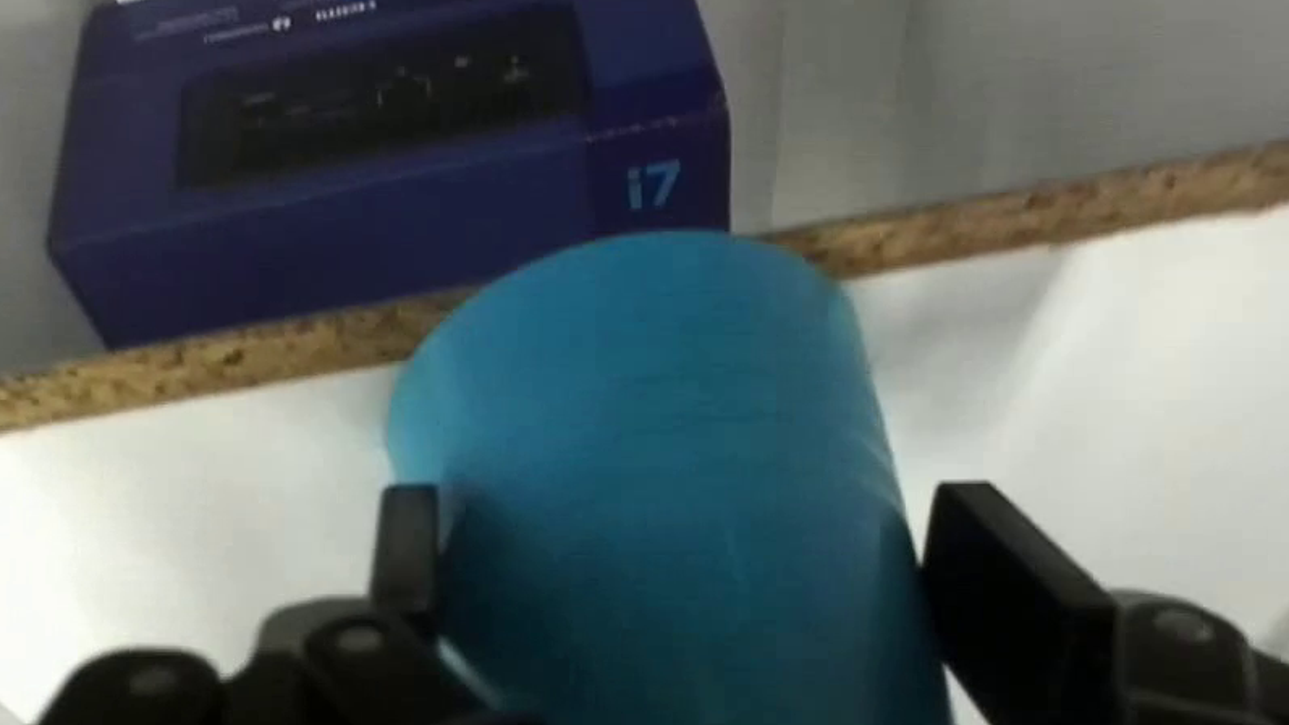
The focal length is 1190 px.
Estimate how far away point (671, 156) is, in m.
0.302
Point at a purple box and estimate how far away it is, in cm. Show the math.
Pixel: (395, 161)
Edge pixels: (55, 178), (711, 60)
Size in pixels = sqrt((711 - 55)^2 + (178 - 60)^2) = 667 px
True size ≈ 17.9 cm
Distance from the camera = focal length * true size / size in pixels = 1190 * 17.9 / 667 = 31.9 cm
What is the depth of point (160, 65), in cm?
34.8
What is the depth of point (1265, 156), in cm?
16.8
